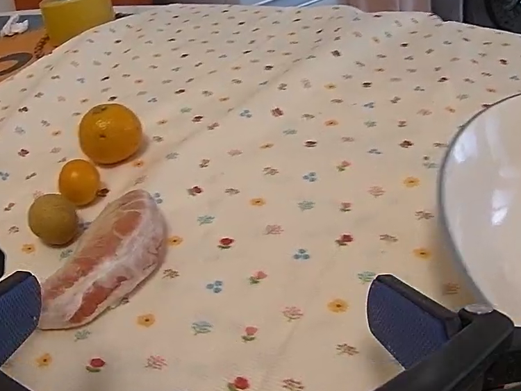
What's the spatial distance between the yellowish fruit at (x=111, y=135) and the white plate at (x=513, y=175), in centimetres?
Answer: Roughly 22.5 cm in a straight line.
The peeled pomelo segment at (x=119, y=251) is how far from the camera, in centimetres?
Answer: It's roughly 22.4 cm from the lens.
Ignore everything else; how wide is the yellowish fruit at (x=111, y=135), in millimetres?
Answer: The yellowish fruit at (x=111, y=135): about 40 mm.
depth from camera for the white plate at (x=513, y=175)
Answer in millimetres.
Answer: That's 219 mm.
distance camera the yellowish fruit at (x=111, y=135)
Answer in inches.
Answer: Looks like 12.1 in.
